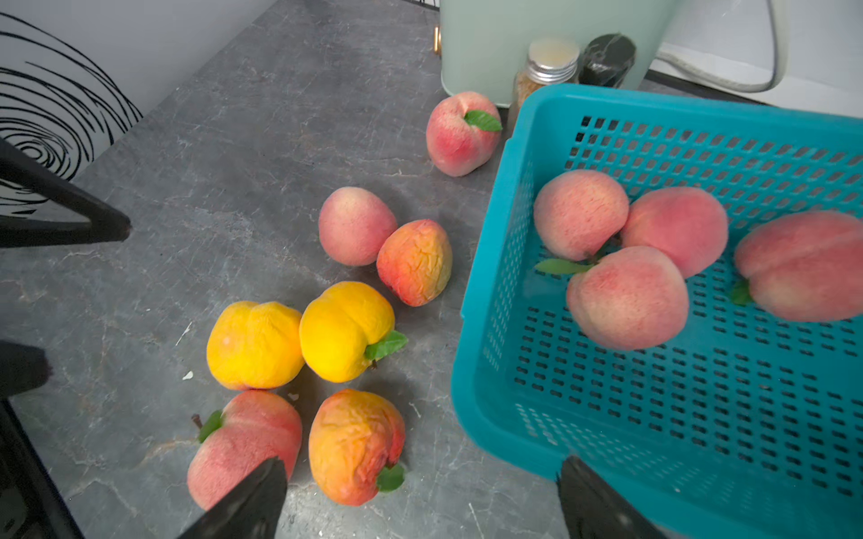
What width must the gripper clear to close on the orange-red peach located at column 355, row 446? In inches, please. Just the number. 2.6
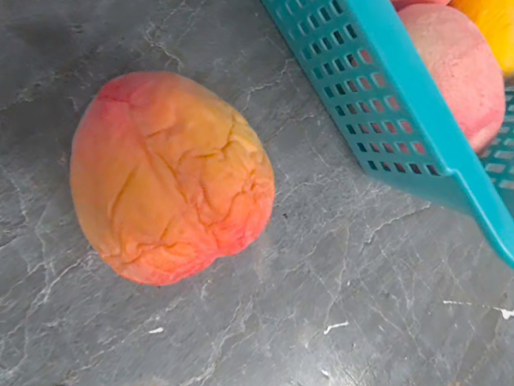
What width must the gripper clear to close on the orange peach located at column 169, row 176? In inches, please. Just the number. 2.5
